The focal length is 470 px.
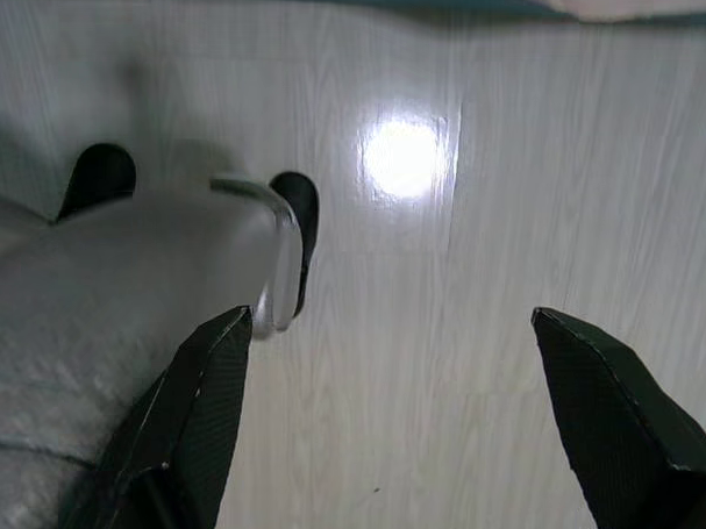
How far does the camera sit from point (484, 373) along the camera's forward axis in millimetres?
679

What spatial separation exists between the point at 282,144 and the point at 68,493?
0.53m

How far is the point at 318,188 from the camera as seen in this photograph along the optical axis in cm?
59.0

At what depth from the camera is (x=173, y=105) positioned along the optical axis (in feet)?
1.79

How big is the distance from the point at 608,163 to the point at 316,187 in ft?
1.25

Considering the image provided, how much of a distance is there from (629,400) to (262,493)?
2.358 feet

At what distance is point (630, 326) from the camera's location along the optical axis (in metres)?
0.67

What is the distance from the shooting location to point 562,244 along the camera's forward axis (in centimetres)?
63.3

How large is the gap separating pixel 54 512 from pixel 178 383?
0.095 feet

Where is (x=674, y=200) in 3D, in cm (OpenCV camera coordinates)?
(43.7, -8.7, 63.7)

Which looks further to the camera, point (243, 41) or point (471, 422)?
point (471, 422)

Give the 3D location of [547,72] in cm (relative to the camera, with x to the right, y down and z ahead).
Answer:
(23.9, -23.6, 57.6)

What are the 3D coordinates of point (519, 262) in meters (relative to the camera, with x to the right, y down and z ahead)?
(0.225, -0.003, 0.636)

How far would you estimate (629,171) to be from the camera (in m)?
0.61

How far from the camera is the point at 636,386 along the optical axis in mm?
79

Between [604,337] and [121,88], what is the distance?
586 millimetres

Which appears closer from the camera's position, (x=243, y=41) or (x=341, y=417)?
(x=243, y=41)

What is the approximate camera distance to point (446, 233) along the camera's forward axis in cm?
61.7

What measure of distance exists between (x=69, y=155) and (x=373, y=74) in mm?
371

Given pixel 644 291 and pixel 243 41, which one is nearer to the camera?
pixel 243 41

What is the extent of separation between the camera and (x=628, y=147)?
60.6 centimetres
